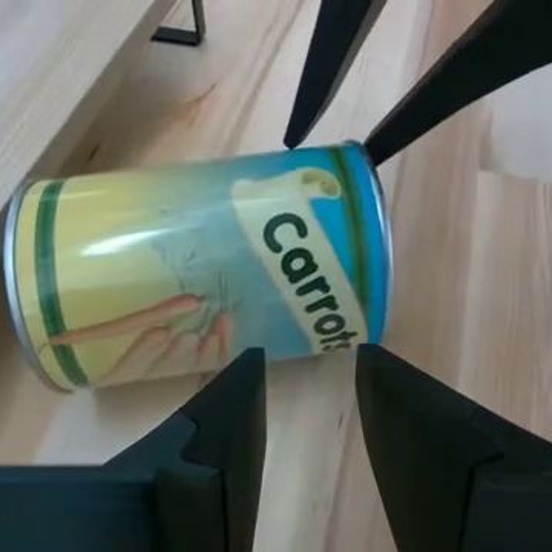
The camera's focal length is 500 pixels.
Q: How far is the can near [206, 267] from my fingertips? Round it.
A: approx. 0.04 metres
